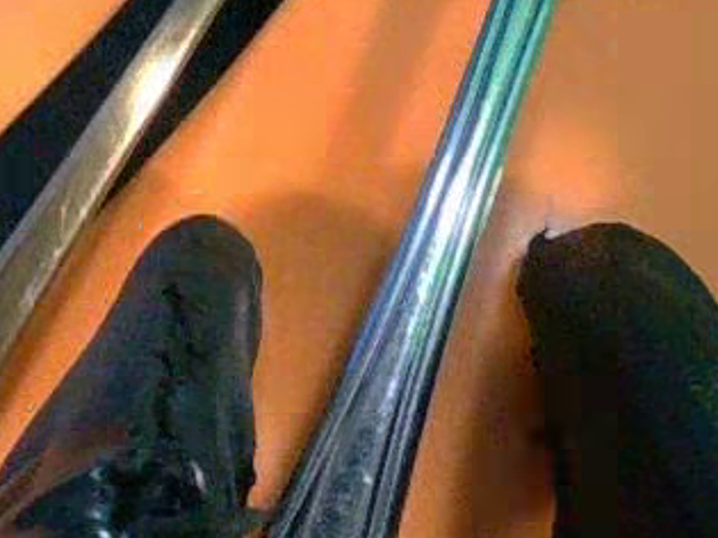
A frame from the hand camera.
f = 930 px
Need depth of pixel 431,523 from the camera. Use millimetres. It's roughly 97 millimetres from the lens.
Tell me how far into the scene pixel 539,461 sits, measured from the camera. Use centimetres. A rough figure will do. About 10 centimetres.
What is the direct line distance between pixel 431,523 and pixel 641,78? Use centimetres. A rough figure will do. It comes to 6 centimetres.
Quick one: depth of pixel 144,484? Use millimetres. It's about 64 millimetres away.
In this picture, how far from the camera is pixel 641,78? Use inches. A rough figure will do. Depth: 4 inches.
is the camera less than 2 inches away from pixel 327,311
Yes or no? no
